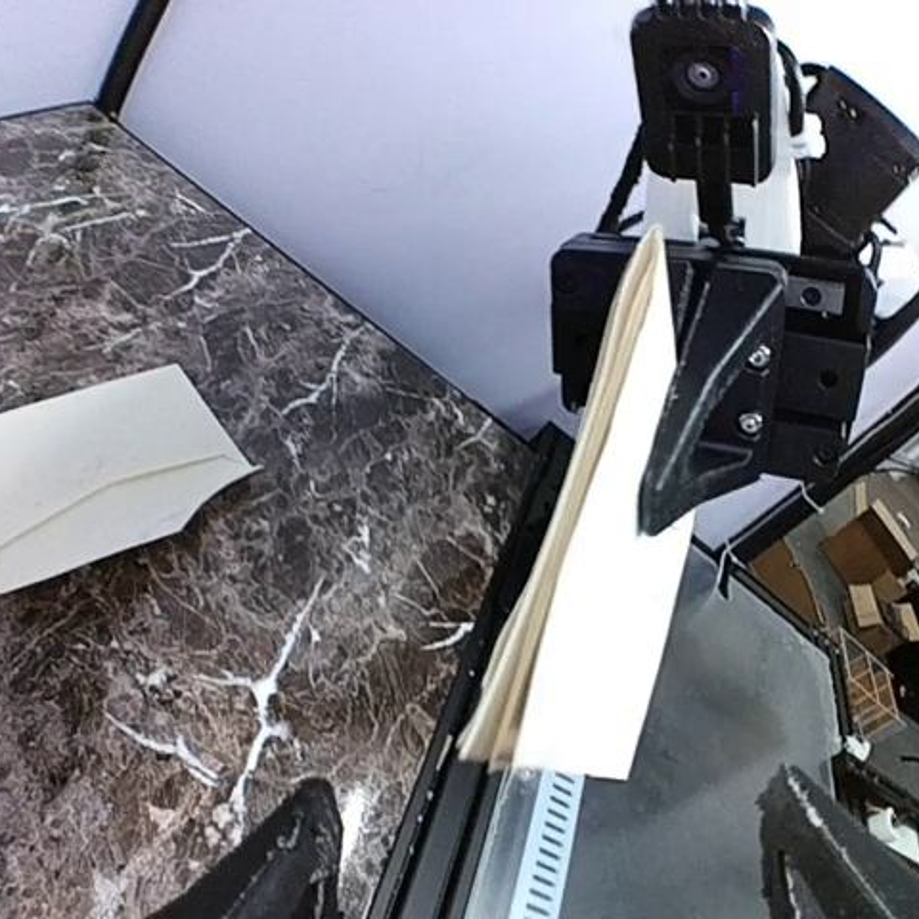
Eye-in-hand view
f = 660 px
Q1. how far is the envelope @ [81, 477] off the gripper centerline, left or right?
A1. Around 29.7 centimeters to the left.

Q2. What's the distance to the envelope @ [81, 477] from the camera position?
A2. 35.1 centimeters, roughly.

